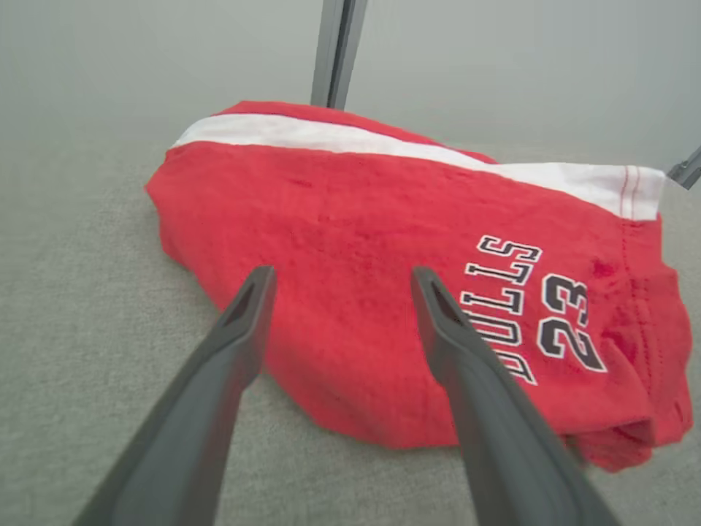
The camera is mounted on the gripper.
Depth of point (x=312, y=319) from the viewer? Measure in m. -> 0.147 m
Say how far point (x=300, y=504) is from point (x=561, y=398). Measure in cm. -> 10.9 cm
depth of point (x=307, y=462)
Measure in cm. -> 14.4 cm
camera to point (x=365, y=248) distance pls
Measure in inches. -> 6.2 in
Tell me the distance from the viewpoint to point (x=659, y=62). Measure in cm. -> 65.6 cm
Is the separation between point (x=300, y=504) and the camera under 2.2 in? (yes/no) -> No
